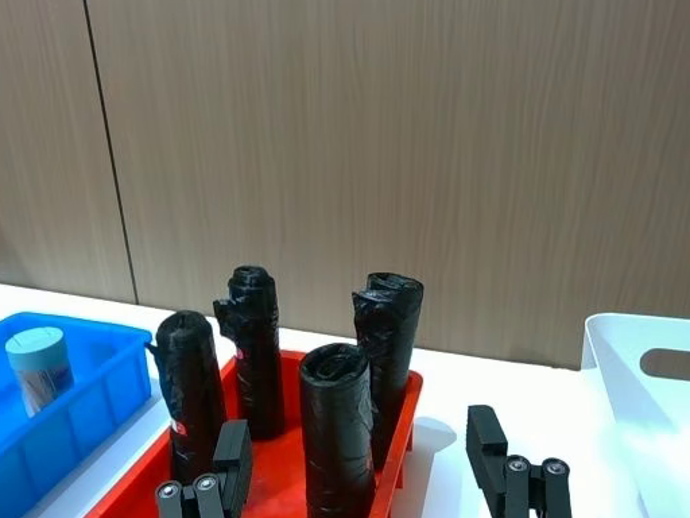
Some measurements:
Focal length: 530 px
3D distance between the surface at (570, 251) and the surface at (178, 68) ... 484 millimetres
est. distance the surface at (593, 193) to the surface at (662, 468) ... 257 millimetres
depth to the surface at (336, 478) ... 323 millimetres
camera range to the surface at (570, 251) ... 549 millimetres
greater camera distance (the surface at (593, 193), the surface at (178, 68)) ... The surface at (178, 68)
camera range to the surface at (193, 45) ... 601 millimetres
